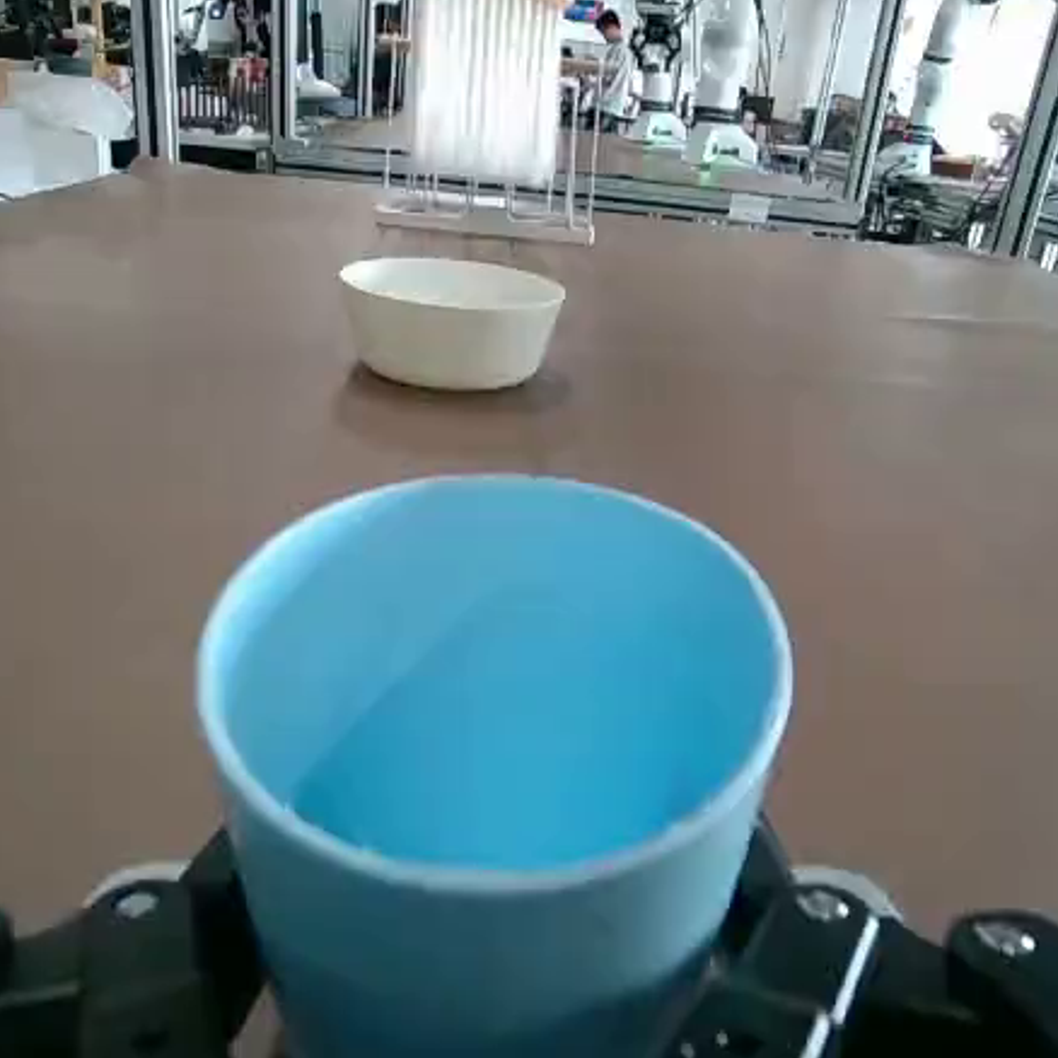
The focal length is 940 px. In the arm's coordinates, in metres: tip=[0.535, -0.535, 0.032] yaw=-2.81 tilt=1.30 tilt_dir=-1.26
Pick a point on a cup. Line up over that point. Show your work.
Cup: pixel (498, 723)
Spot straight below the gripper: (510, 800)
Gap right in the picture ≈ -0.003 m
Gap up in the picture ≈ 0.004 m
Picture right, in the arm's axes = (cos(yaw), sin(yaw)) = (cos(-2.81), sin(-2.81)) = (-0.946, -0.326)
Picture up, in the arm's axes = (-sin(yaw), cos(yaw)) = (0.326, -0.946)
Move = gap right · picture right + gap up · picture up = -0.003 · (-0.946, -0.326) + 0.004 · (0.326, -0.946) = (0.004, -0.003) m
Goal = tip + move = (0.535, -0.535) + (0.004, -0.003) = (0.539, -0.538) m
Distance to move = √(0.004² + (-0.003)²) = 0.005 m
Already lined up (within 0.02 m)? 0.005 < 0.02, so yes
